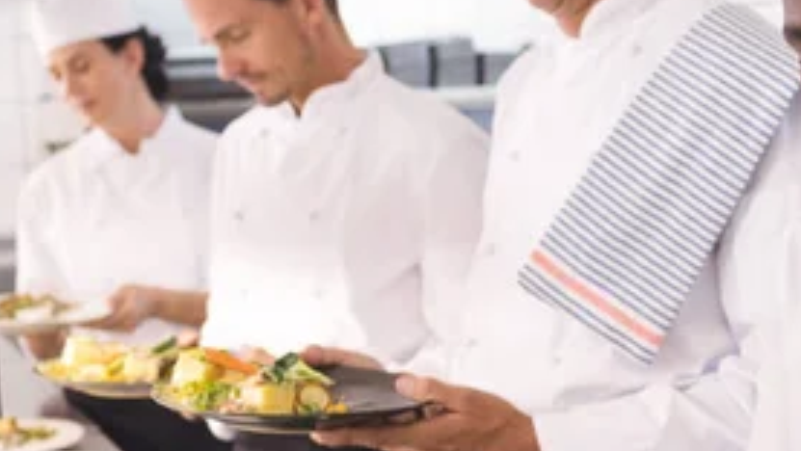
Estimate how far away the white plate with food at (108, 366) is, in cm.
319.4
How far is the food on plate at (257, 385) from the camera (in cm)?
247.5
